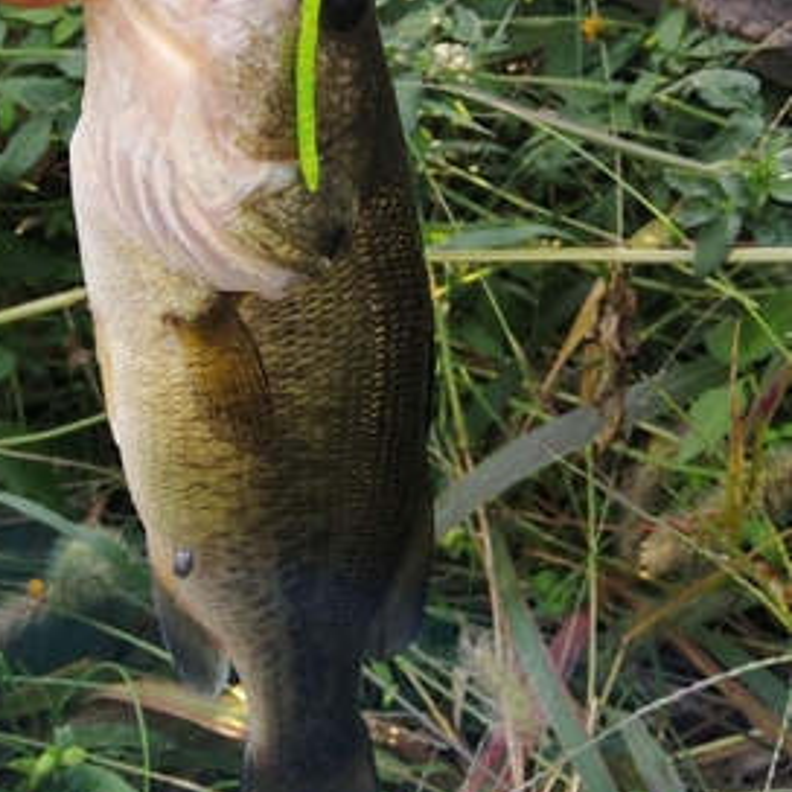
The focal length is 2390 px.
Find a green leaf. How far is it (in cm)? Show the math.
Position in the image: (569, 438)
Opposite edges: (441, 508), (714, 362)
Span in the image = sqrt((714 - 441)^2 + (508 - 362)^2) = 310 px
True span ≈ 8.8 cm
Distance = focal length * true span / span in the image = 2390 * 8.8 / 310 = 67.8 cm
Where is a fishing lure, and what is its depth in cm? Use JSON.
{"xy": [307, 4], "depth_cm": 46.2}
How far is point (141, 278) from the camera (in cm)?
52.1
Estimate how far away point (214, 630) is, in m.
0.594
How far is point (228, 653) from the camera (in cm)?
59.8
